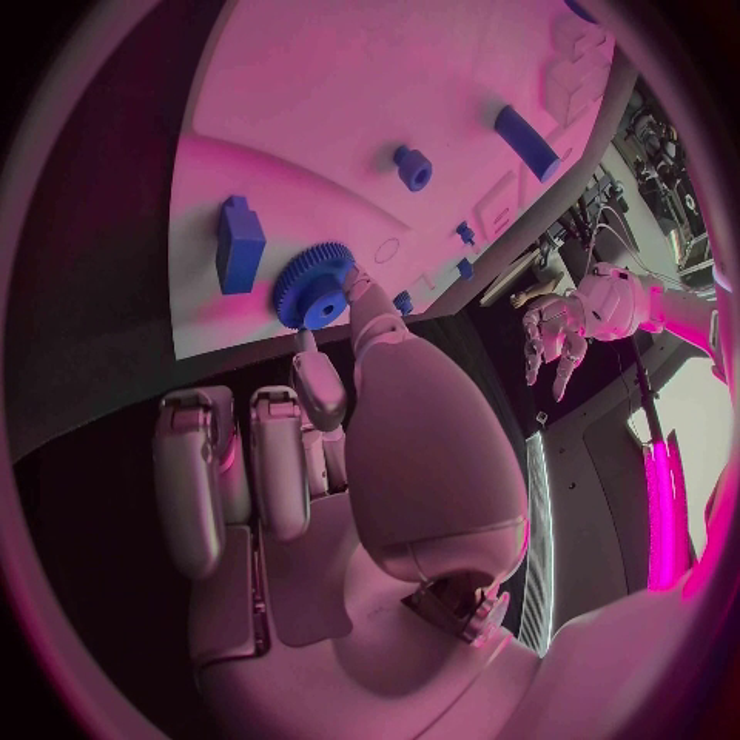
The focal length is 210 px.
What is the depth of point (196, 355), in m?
0.114
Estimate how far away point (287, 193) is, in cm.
7.3
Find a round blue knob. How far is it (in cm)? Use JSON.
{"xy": [415, 170], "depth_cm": 6.6}
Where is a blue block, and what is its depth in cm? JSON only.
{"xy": [239, 250], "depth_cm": 5.6}
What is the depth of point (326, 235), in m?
0.107
